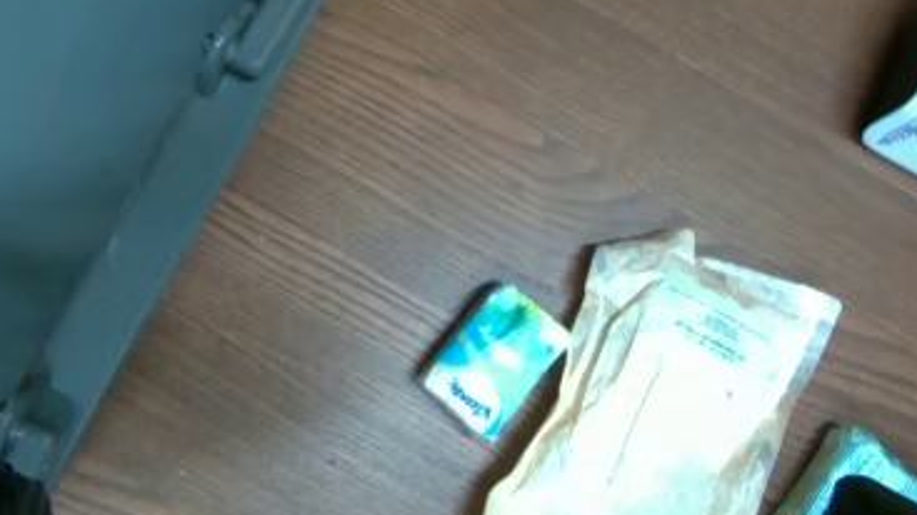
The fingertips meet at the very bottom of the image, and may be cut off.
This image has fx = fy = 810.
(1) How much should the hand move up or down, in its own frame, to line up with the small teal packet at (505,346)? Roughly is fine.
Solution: down: 18 centimeters
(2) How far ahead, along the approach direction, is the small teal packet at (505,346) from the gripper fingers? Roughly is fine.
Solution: 30 centimeters
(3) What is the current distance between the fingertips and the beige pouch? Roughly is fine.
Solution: 38 centimeters
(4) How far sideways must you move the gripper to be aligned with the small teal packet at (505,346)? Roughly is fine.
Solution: right: 4 centimeters
